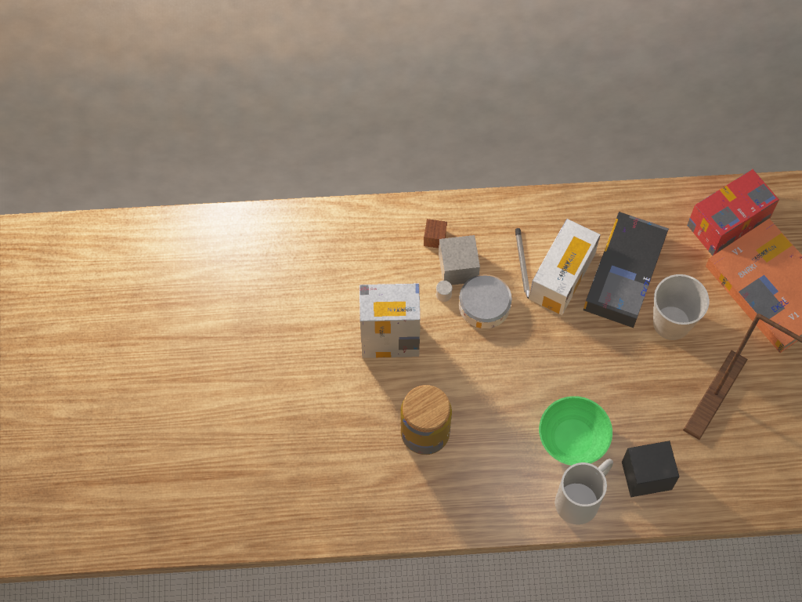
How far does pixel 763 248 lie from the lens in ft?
8.164

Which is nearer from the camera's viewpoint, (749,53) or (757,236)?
(757,236)

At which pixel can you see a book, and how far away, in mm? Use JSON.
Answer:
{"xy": [764, 280], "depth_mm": 2465}

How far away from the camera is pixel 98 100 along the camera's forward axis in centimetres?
270.6

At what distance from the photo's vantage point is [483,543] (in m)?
2.316

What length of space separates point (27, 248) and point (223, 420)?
45.7 cm

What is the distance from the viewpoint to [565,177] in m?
3.083

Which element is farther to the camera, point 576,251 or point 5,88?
point 5,88

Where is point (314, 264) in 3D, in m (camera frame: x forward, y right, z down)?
(2.508, -0.144, -0.060)

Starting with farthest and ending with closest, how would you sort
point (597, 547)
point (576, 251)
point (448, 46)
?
point (597, 547), point (448, 46), point (576, 251)

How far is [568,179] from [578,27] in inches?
21.48

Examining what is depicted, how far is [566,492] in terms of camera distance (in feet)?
7.695

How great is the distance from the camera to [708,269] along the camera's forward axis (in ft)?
8.217

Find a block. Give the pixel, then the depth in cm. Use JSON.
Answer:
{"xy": [435, 233], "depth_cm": 249.4}

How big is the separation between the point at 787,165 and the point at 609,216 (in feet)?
2.359

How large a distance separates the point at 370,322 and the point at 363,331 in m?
0.038

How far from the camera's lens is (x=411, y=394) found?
229.0 cm

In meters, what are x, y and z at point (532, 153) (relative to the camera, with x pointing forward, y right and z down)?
(2.982, 0.259, -0.291)

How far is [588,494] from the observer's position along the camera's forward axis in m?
2.344
